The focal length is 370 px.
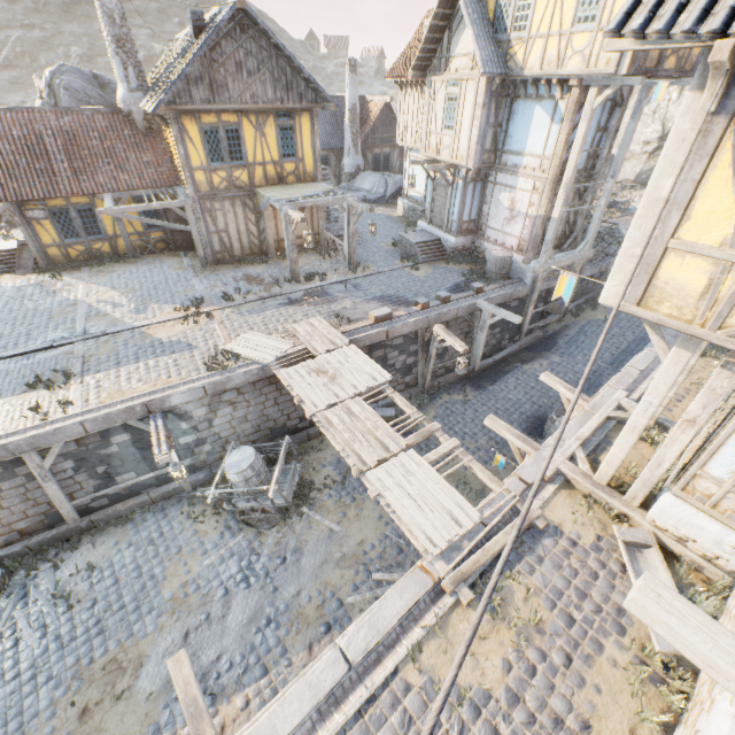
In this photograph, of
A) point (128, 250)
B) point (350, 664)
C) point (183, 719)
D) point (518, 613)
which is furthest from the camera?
point (128, 250)

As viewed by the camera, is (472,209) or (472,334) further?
(472,209)

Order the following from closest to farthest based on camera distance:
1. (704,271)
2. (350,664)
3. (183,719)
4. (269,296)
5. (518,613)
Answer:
(704,271) → (350,664) → (518,613) → (183,719) → (269,296)

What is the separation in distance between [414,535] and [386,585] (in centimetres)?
343

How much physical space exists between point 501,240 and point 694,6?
13184mm

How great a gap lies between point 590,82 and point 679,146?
1006 centimetres

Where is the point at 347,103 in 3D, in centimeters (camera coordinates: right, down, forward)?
(-140, -1842, 2569)

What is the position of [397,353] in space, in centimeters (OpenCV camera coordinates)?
(112, -53, 1354)

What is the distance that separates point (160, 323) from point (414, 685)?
12.5m

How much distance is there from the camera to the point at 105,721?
7.15 metres

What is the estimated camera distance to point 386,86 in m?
78.8

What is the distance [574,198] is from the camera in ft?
49.1

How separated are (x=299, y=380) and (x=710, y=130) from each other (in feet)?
28.5

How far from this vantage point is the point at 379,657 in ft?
17.4

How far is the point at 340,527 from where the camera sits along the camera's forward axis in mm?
10344

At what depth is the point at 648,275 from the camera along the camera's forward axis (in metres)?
4.95

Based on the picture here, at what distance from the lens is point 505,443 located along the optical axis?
1285 cm

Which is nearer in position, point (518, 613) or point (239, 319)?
point (518, 613)

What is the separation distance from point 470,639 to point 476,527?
6.00 meters

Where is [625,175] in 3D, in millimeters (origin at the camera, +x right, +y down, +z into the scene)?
(27449, -20479, 39125)

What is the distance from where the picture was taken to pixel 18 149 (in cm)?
1474

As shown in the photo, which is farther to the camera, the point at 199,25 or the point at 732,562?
the point at 199,25

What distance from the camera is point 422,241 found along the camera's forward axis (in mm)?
17688
